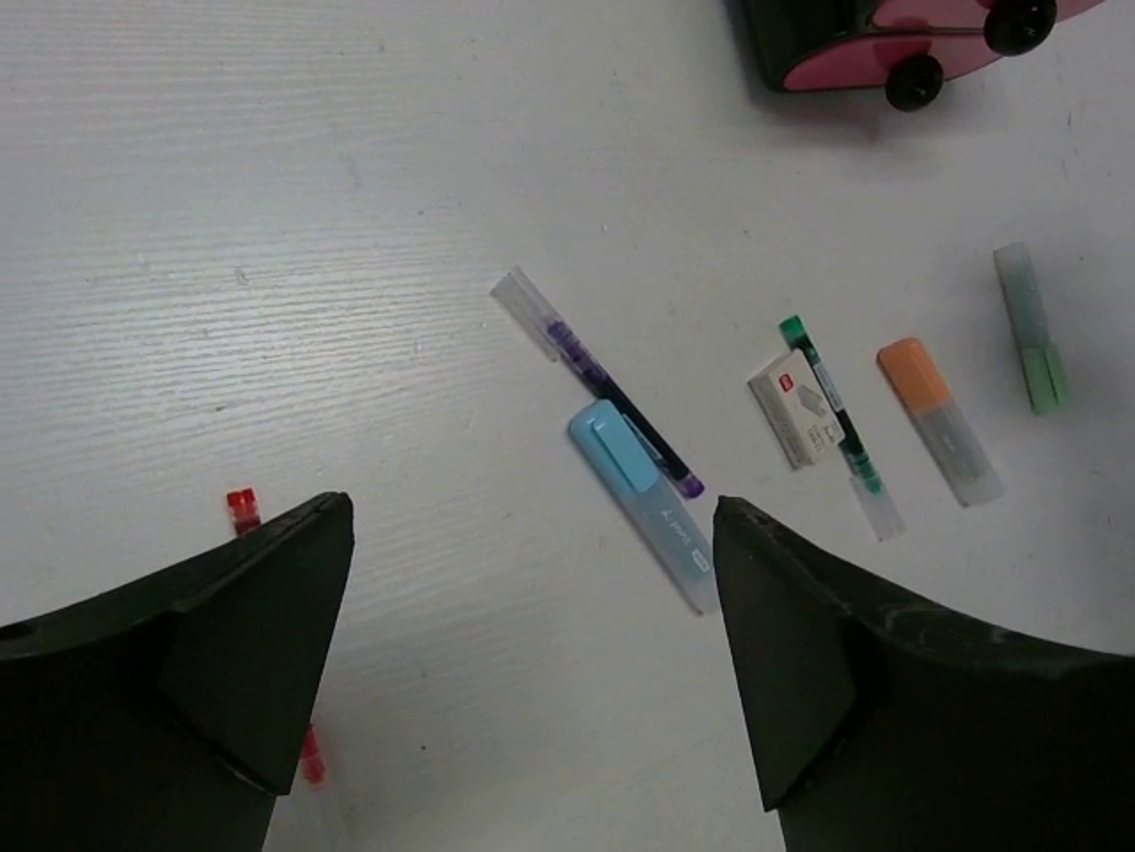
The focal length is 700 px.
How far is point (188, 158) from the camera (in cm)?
26.4
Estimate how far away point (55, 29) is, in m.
0.249
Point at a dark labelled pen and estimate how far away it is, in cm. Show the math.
Pixel: (518, 293)
Edges: (504, 279), (693, 495)
Size in the image = √((693 − 504)² + (495 − 279)²) = 287 px
Physical size ≈ 13.8 cm
Depth = focal length × physical size ÷ size in the image = 700 × 13.8 ÷ 287 = 33.7 cm
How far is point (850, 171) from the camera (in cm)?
42.1
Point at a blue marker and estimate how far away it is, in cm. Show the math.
Pixel: (616, 453)
Edges: (633, 521), (672, 493)
Size in the image = √((672 − 633)² + (521 − 493)²) = 48 px
Physical size ≈ 2.2 cm
Depth = focal length × physical size ÷ size in the image = 700 × 2.2 ÷ 48 = 32.1 cm
